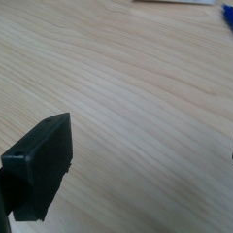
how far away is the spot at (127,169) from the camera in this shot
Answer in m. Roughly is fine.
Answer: Around 0.13 m
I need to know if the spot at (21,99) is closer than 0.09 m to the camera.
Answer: No
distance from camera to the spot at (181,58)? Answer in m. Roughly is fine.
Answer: Around 0.18 m
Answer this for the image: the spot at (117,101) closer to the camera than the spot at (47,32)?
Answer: Yes
